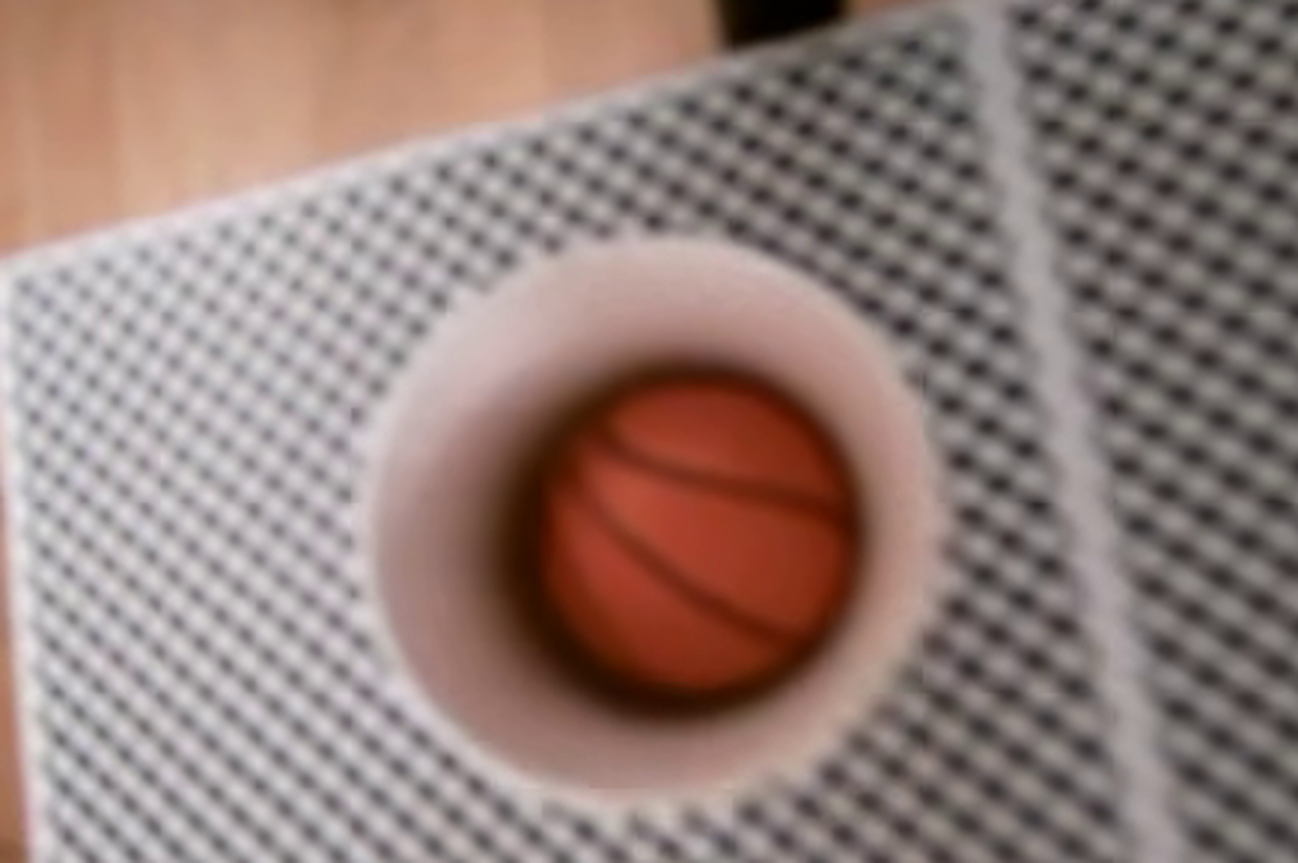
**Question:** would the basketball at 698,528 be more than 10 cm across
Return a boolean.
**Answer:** false

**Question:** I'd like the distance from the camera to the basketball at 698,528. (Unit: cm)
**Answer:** 19.3 cm

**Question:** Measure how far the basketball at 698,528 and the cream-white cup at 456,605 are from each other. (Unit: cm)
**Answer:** 4.8 cm

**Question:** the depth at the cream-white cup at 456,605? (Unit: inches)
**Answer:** 7.7 in

